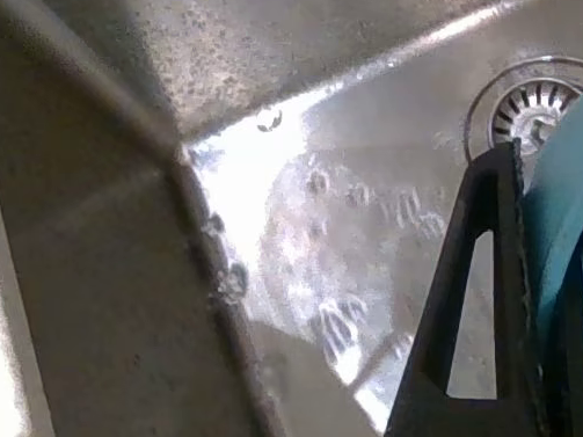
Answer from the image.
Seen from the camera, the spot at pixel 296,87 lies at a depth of 20.7 inches.
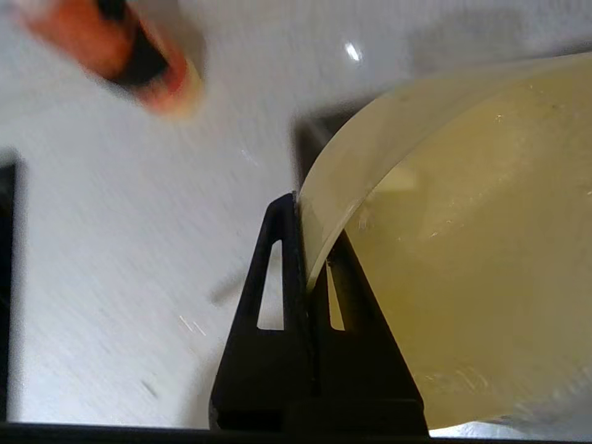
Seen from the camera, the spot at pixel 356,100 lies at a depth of 11.3 inches.
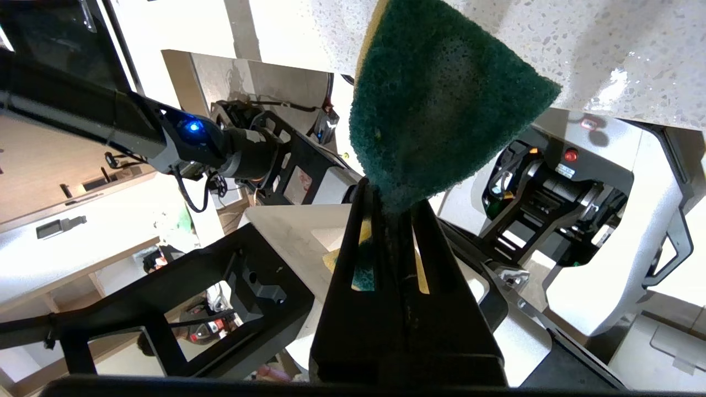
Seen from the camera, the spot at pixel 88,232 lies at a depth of 108.1 inches.
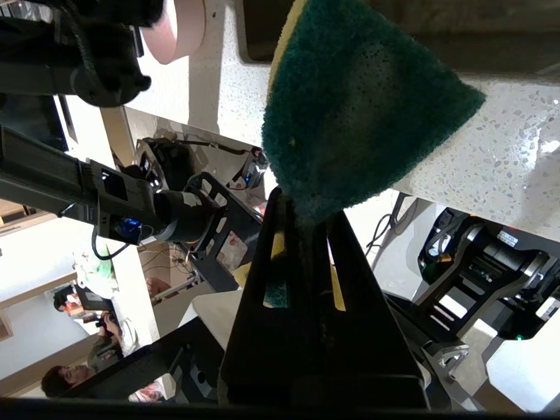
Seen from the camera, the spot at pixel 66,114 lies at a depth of 47.8 inches.
